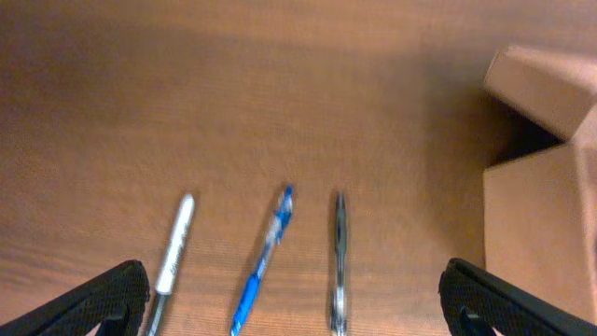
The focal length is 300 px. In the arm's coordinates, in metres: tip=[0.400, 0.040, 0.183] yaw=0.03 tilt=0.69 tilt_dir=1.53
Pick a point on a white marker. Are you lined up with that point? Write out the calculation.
White marker: pixel (166, 278)
Spot straight below the gripper: (284, 252)
Error right in the image ≈ -0.103 m
Error up in the image ≈ -0.023 m
Image right, in the arm's axes = (cos(yaw), sin(yaw)) = (cos(0.03), sin(0.03)) = (1.000, 0.030)
Image up, in the arm's axes = (-sin(yaw), cos(yaw)) = (-0.030, 1.000)
Move = error right × image right + error up × image up = -0.103 × (1.000, 0.030) + (-0.023) × (-0.030, 1.000) = (-0.102, -0.026) m
New position = tip + move = (0.400, 0.040) + (-0.102, -0.026) = (0.298, 0.014) m
Length of the move = √((-0.102)² + (-0.026)²) = 0.105 m
Lined up (within 0.02 m)? 0.105 ≥ 0.02, so no
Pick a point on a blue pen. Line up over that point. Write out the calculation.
Blue pen: pixel (281, 220)
Spot straight below the gripper: (284, 252)
Error right in the image ≈ -0.004 m
Error up in the image ≈ 0.029 m
Image right, in the arm's axes = (cos(yaw), sin(yaw)) = (cos(0.03), sin(0.03)) = (1.000, 0.030)
Image up, in the arm's axes = (-sin(yaw), cos(yaw)) = (-0.030, 1.000)
Move = error right × image right + error up × image up = -0.004 × (1.000, 0.030) + 0.029 × (-0.030, 1.000) = (-0.005, 0.029) m
New position = tip + move = (0.400, 0.040) + (-0.005, 0.029) = (0.395, 0.069) m
Length of the move = √((-0.005)² + 0.029²) = 0.029 m
Lined up before the move (within 0.02 m)? 0.029 ≥ 0.02, so no
